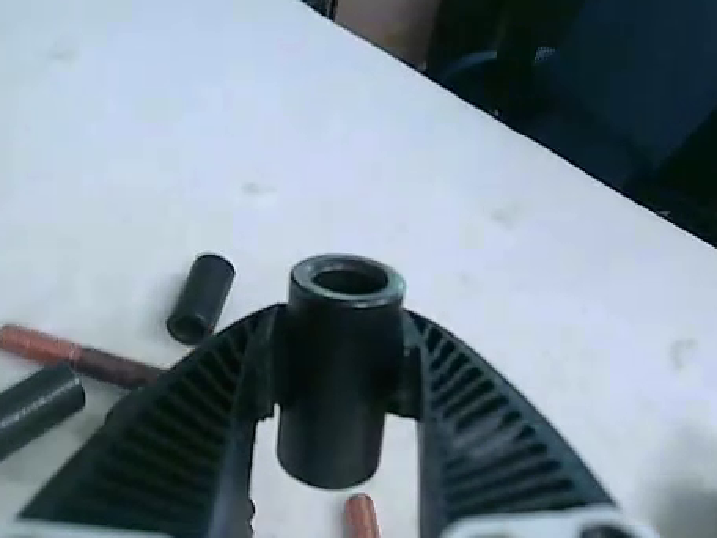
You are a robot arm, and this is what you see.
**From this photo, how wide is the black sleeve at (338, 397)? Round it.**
2 centimetres.

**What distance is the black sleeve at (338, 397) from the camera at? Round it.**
12 centimetres.

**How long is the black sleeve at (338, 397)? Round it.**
4 centimetres.

